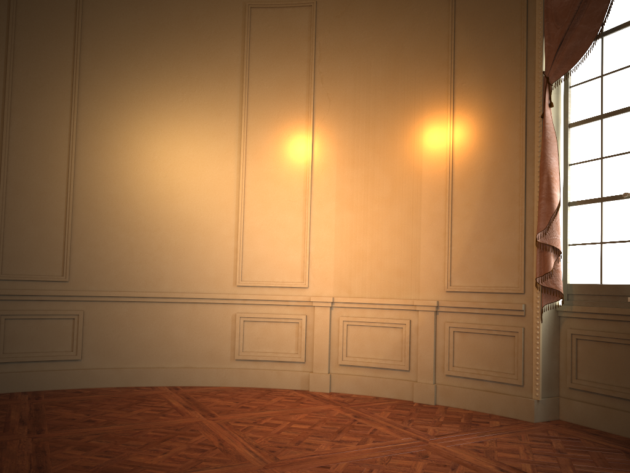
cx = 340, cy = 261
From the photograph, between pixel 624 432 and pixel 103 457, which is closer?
pixel 103 457

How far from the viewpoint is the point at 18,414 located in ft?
12.9

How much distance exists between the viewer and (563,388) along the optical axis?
4.25m

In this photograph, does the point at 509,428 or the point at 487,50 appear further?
the point at 487,50

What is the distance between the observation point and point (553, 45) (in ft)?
13.7

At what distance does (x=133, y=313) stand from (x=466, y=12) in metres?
4.07

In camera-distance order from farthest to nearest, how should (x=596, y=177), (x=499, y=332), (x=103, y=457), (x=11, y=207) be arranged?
(x=11, y=207)
(x=499, y=332)
(x=596, y=177)
(x=103, y=457)

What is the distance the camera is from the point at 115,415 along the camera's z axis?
13.1 feet

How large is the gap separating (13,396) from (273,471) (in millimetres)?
2885

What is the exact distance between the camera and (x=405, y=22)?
505 centimetres

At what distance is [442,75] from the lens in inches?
190

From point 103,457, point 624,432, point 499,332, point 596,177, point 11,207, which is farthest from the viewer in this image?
point 11,207

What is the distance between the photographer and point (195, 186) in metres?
5.33

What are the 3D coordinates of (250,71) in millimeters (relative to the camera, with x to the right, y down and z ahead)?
(-894, -1883, 5414)

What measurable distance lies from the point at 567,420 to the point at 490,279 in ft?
4.00

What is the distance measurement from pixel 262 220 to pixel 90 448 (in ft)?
8.84

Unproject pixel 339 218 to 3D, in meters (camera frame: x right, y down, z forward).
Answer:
(-0.01, -0.41, 5.19)

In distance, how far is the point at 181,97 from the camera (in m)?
5.35

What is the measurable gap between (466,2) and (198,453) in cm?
418

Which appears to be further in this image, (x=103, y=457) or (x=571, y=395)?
(x=571, y=395)

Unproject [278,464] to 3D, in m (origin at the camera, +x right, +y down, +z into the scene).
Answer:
(-0.34, 1.11, 3.00)

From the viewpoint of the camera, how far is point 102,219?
5.10 meters

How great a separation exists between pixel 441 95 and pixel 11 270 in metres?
4.06
